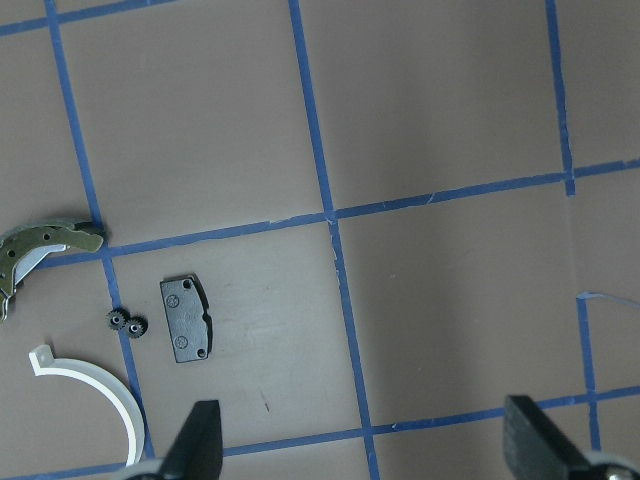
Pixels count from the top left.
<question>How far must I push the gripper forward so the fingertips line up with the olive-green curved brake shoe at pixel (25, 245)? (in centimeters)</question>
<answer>Roughly 31.0 centimeters.</answer>
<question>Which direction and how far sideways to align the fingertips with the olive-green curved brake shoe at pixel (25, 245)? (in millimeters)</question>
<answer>Left by 316 millimeters.</answer>
